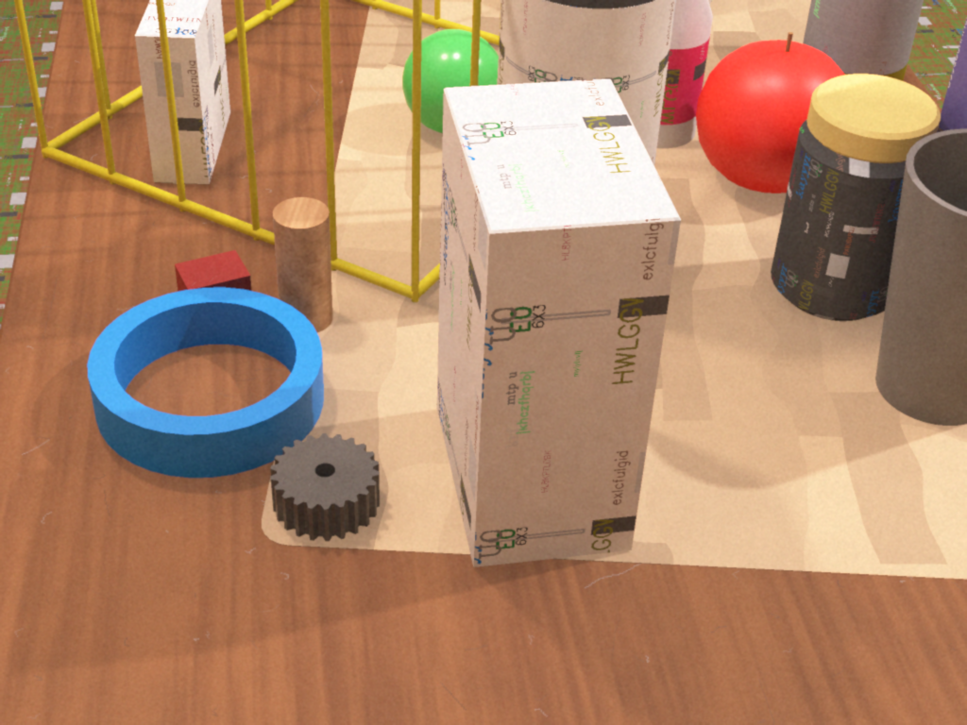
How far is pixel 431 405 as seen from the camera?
62.6 centimetres

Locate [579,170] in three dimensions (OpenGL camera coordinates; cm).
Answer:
(3.2, 6.5, -48.4)

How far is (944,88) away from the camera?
93.88 inches

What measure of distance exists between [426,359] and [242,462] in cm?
10.5

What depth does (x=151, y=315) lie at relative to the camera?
2.060 feet

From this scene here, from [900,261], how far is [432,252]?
231 millimetres

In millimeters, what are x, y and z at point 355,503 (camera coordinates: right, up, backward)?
(-49, -54, -554)

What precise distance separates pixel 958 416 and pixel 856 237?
0.091m

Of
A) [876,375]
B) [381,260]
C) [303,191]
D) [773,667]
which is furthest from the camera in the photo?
[303,191]

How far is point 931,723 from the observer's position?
1.659 feet

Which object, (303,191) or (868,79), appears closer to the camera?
(868,79)

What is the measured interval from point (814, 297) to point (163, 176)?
337 mm

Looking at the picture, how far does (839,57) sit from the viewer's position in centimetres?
83.9

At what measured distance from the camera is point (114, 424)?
58.3 centimetres

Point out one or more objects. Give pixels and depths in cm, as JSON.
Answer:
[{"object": "jar", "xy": [848, 194], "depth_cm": 63.3}]

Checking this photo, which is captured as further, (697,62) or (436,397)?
(697,62)

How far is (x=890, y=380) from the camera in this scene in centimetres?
63.0

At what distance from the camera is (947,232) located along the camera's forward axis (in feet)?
1.847
